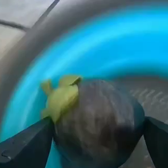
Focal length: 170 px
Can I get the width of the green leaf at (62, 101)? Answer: 2.3 cm
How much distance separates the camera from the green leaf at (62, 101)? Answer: 9.9 cm
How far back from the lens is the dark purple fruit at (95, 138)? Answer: 9.0 cm
